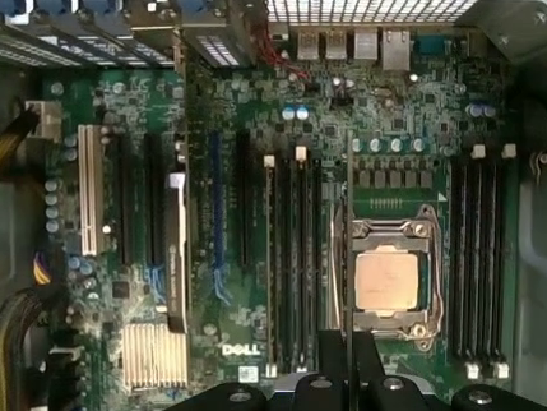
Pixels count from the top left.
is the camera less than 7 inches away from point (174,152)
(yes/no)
No.
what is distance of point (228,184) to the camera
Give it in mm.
Roughly 344 millimeters.
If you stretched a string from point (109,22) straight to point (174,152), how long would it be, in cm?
Roughly 11.9 centimeters.
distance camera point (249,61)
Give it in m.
Roughly 0.315 meters.
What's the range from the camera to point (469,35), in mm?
Roughly 300 millimeters.
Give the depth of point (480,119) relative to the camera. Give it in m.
Roughly 0.328 meters.
